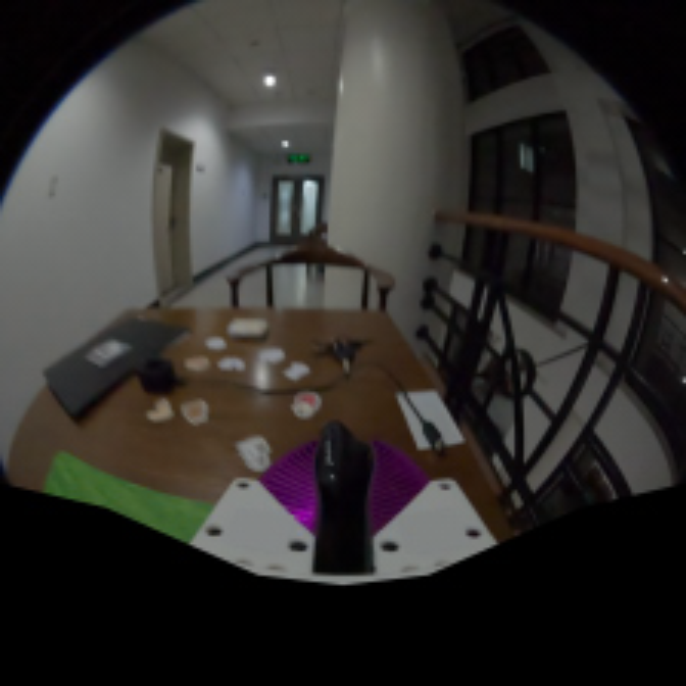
What distance is there between pixel (176,200) and pixel (222,209)?
(A) 1.35 m
(B) 2.08 m
Answer: A
what is distance between pixel (209,267) and pixel (194,212)
(A) 1.14 m
(B) 1.76 m
Answer: A
Which is further into the scene, pixel (194,212) or pixel (222,209)?
(A) pixel (222,209)
(B) pixel (194,212)
Answer: A
Depth reading at pixel (243,525)?
(A) 0.16 m
(B) 0.07 m
(C) 0.10 m
(D) 0.04 m
Answer: B
depth check: pixel (163,215) vs pixel (185,365), which is farther
(A) pixel (185,365)
(B) pixel (163,215)
Answer: B
Tell me whether pixel (209,267) is closer to the camera than pixel (176,200).
(A) No
(B) Yes
Answer: A
Find the real distance, not the image one, between pixel (185,365) and pixel (163,215).
(A) 4.04 m
(B) 6.74 m
Answer: A
